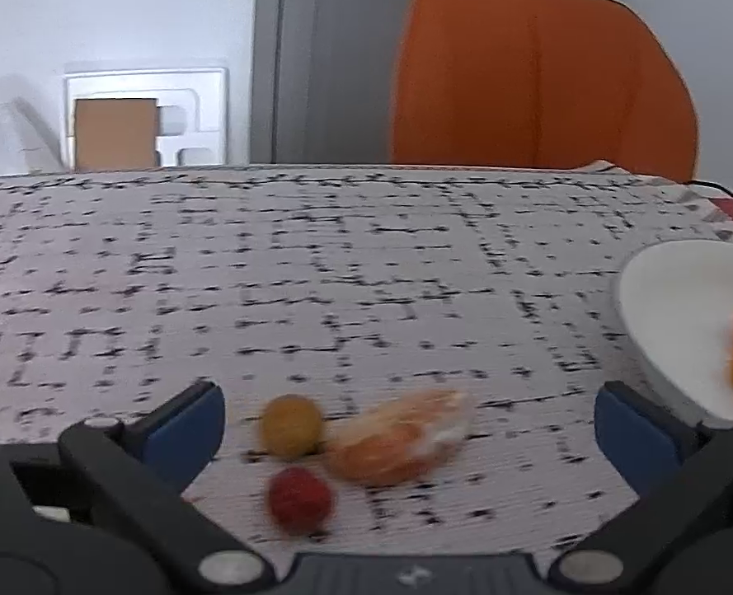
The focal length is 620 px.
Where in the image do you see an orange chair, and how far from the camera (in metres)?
[539,89], 0.773 metres

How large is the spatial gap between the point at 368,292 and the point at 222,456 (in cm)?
13.8

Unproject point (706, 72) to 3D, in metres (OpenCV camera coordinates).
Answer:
(0.700, -0.458, 1.065)

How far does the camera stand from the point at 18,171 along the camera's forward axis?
1327 mm

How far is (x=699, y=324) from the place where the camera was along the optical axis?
1.054 feet

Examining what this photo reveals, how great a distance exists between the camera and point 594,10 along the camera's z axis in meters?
0.77

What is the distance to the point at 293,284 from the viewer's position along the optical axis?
1.106 feet

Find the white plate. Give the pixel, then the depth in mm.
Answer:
(675, 287), 329 mm

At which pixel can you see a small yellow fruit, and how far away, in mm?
(292, 424), 233 mm

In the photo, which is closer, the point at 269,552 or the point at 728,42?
the point at 269,552

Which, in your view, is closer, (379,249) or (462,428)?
(462,428)

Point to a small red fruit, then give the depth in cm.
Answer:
[300,501], 20.4 cm

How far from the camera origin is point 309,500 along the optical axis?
8.04 inches

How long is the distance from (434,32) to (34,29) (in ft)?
4.22

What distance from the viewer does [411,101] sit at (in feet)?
2.15

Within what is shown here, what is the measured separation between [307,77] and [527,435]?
59.44 inches

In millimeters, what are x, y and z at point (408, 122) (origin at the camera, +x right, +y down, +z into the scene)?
(45, -194, 659)

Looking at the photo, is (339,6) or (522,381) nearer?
(522,381)

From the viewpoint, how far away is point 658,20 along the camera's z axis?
3.898ft

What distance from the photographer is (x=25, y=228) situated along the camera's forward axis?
373 millimetres

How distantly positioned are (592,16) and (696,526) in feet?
2.84
